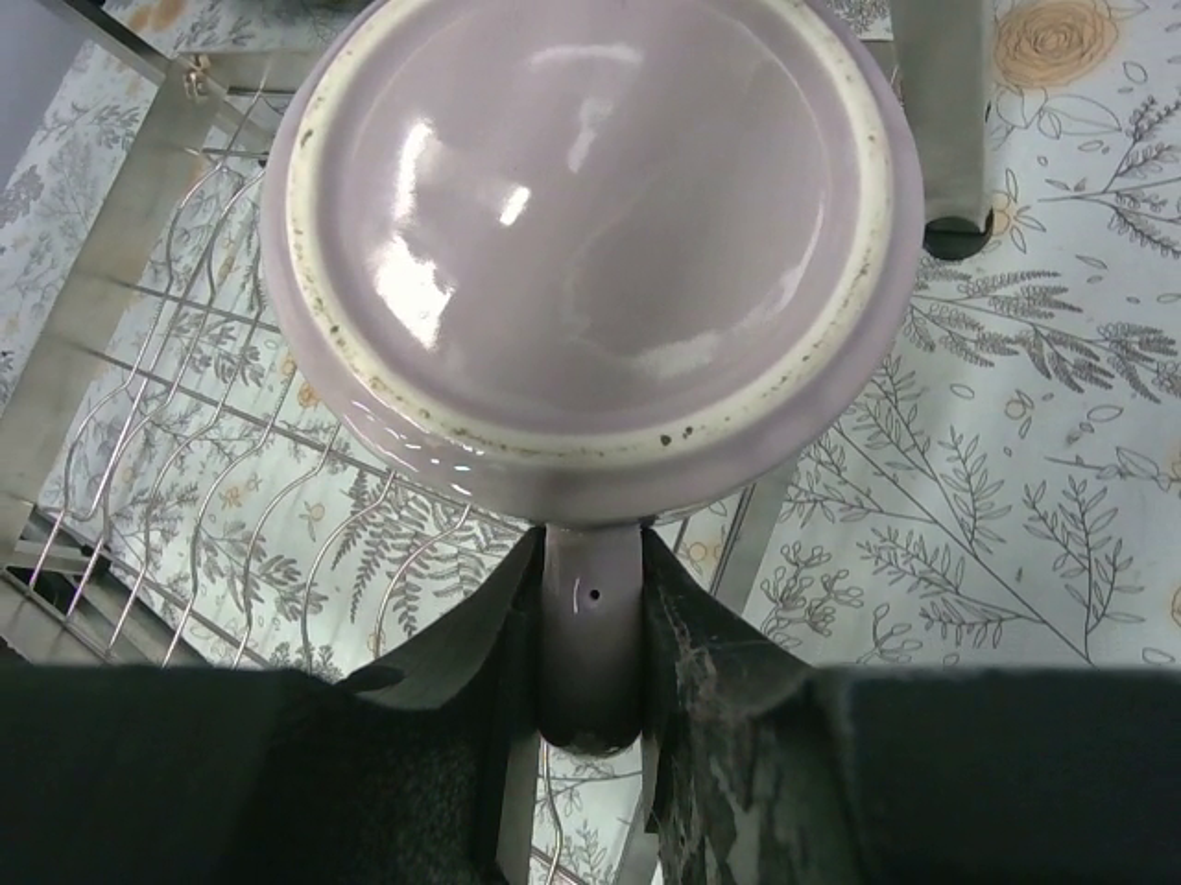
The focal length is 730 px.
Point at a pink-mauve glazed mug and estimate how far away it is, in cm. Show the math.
Pixel: (593, 244)
Edge pixels: (288, 112), (799, 448)
Size in the image = √((799 - 288)² + (448 - 112)²) = 612 px
Actual size ≈ 9.3 cm
Depth = focal length × actual size / size in the image = 730 × 9.3 / 612 = 11.1 cm
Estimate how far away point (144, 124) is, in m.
0.355
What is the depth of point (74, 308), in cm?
35.5
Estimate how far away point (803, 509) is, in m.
0.247
